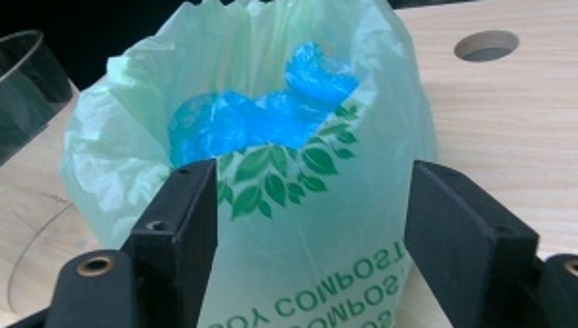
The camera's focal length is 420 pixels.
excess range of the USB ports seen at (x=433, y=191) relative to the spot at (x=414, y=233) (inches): Not in the image
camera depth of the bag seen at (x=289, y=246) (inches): 5.4
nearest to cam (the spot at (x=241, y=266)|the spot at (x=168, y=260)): spot at (x=168, y=260)
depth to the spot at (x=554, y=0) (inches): 14.6
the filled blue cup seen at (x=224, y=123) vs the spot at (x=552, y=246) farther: Can't see any filled blue cup
